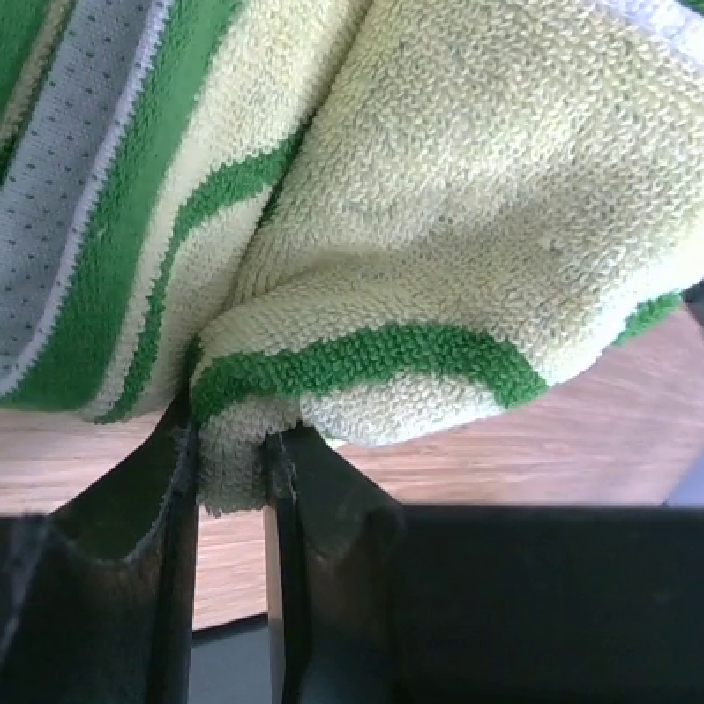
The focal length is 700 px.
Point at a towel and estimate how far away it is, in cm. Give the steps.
Pixel: (561, 120)
Opposite edges: (305, 140), (657, 316)
Size in the image = sqrt((657 - 305)^2 + (316 - 140)^2) = 394 px
Physical size ≈ 7.6 cm
Depth = focal length * physical size / size in the image = 700 * 7.6 / 394 = 13.5 cm
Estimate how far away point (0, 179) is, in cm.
10.3
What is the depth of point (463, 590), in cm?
3.2
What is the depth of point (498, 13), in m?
0.124
